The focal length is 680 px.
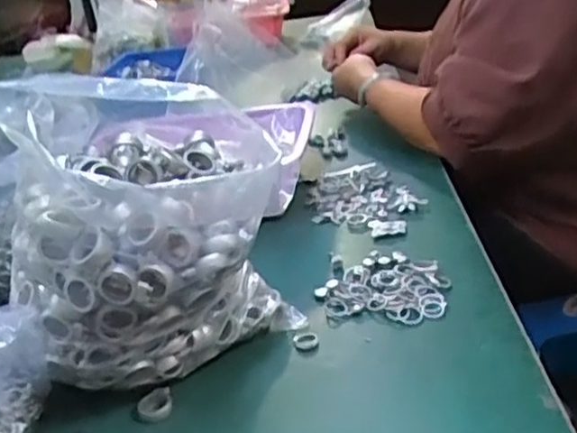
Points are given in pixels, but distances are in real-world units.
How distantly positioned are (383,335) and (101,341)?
0.767 ft

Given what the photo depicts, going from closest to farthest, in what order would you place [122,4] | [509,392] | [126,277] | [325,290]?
1. [126,277]
2. [509,392]
3. [325,290]
4. [122,4]

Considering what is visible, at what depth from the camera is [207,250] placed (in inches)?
18.19

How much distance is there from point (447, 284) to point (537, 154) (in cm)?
28.6

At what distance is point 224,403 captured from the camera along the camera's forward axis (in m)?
0.519

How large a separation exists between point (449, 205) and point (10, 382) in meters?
0.490

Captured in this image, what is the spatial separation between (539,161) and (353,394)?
0.451m

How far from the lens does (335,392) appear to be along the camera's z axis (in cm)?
52.0

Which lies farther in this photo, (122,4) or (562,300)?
(122,4)

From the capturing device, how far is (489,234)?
0.930m

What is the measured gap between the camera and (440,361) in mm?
545

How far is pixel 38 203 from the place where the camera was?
467 millimetres

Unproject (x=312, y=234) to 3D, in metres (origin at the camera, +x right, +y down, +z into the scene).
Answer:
(0.027, 0.021, 0.762)

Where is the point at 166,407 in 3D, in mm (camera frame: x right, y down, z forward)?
(-94, 147, 525)

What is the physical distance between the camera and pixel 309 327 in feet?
1.971

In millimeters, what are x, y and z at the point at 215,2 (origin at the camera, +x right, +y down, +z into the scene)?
(-186, -543, 1730)

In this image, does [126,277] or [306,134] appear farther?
[306,134]

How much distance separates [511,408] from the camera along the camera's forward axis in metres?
0.482

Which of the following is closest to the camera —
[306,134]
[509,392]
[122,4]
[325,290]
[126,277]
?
[126,277]

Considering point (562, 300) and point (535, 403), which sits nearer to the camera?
point (535, 403)

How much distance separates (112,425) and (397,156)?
54.2 centimetres

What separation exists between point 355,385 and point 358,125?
0.591 m

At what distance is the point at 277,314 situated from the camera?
0.610m
